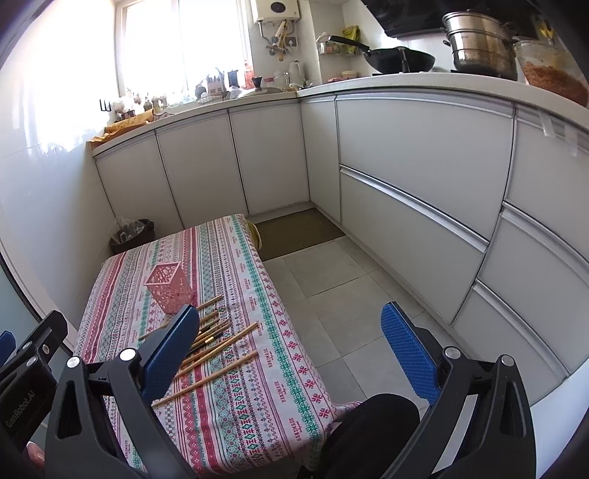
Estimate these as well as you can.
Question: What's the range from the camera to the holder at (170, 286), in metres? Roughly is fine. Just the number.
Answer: 0.41

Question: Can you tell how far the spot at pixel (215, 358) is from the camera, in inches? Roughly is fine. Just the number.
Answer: 14

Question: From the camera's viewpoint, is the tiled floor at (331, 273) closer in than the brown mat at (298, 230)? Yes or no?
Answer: Yes.

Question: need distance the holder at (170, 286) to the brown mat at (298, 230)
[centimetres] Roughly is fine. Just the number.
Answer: 94

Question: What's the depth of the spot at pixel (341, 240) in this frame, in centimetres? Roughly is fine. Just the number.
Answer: 117

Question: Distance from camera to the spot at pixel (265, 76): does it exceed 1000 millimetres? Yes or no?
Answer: Yes.

